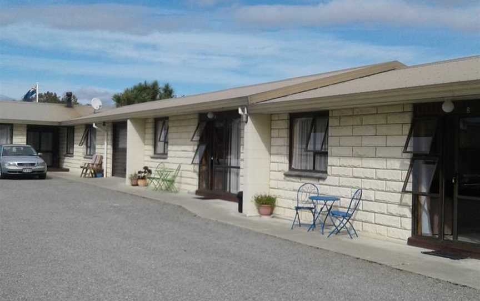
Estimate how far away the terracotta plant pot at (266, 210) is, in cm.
1167.2
